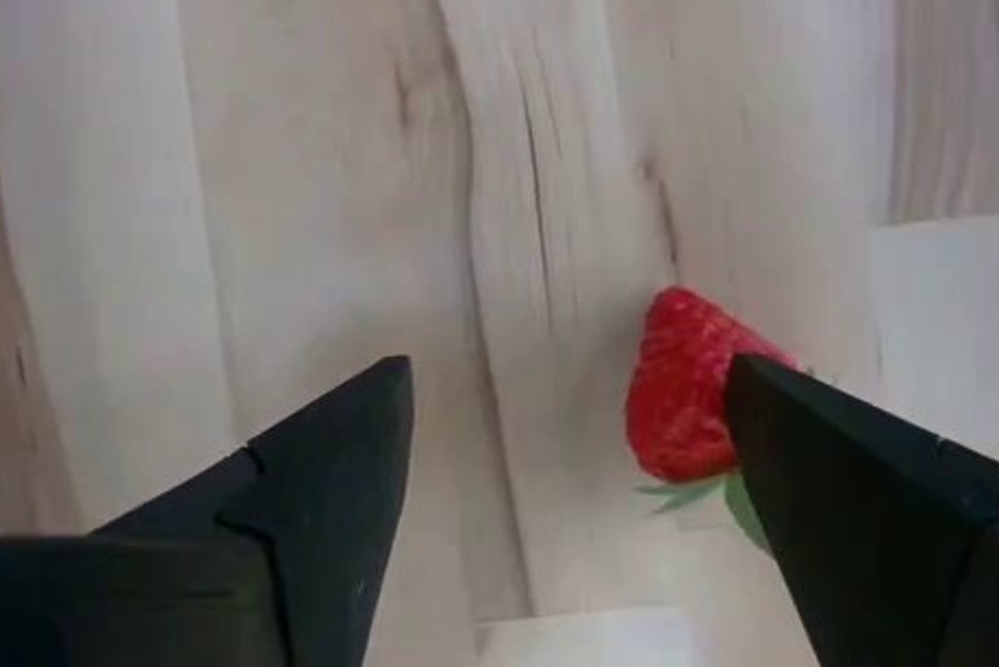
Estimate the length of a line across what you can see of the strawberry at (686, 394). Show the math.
Physical span ≈ 3.0 cm
Edges: (644, 467), (732, 318)
Span in the image = √((732 − 644)² + (467 − 318)²) = 173 px
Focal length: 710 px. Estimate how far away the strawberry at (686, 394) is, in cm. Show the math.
Depth = focal length × physical span / span in the image = 710 × 3.0 / 173 = 12.3 cm
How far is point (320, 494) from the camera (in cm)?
6.8
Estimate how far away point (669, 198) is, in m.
0.136
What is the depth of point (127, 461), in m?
0.143
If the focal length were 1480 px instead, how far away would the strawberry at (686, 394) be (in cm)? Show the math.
Depth = focal length × physical span / span in the image = 1480 × 3.0 / 173 = 25.7 cm
